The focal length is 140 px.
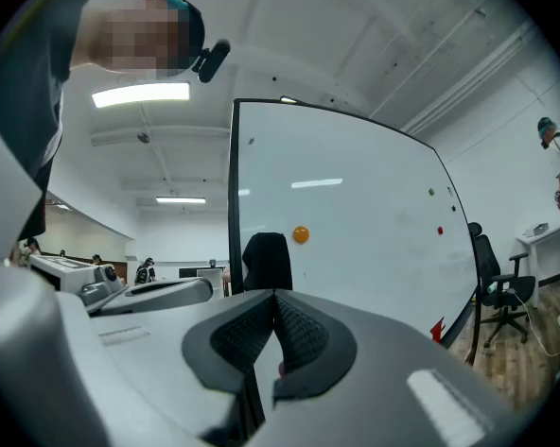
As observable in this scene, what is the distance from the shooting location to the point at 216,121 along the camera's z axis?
1.957 m

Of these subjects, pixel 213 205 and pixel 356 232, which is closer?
pixel 356 232

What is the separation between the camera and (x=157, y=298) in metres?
0.093

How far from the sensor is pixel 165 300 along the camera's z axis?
0.098 metres

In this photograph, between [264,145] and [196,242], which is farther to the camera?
[196,242]

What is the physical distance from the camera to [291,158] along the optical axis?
321 millimetres

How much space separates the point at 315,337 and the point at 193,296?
11.7 centimetres

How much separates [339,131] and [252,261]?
0.461m

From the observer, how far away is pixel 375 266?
0.284 m

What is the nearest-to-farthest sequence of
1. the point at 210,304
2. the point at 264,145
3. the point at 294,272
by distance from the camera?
the point at 210,304, the point at 294,272, the point at 264,145

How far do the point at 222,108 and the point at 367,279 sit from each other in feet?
8.720

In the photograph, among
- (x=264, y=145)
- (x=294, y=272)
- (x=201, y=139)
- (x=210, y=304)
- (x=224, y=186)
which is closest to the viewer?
(x=210, y=304)

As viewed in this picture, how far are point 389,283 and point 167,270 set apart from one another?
4732 millimetres

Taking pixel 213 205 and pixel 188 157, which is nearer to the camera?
pixel 188 157

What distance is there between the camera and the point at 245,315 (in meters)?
0.076

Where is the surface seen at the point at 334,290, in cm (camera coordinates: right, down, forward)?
(10.4, 12.8, 25.1)

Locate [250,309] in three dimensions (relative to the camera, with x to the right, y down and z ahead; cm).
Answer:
(-1.8, 5.3, 8.0)

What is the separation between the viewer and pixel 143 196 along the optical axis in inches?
116.33

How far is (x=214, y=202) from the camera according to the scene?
397.9 centimetres

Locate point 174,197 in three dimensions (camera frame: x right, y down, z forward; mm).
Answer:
(-2463, -589, 2842)

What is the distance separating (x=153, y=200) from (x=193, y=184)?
1.474 meters

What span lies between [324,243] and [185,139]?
3003mm

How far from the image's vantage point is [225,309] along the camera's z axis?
7.3 cm
